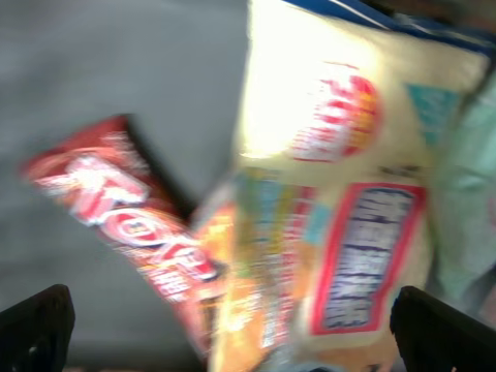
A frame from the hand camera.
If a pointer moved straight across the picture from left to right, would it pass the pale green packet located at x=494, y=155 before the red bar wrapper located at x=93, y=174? no
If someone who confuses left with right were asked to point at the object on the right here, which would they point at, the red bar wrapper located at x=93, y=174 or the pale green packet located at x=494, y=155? the red bar wrapper
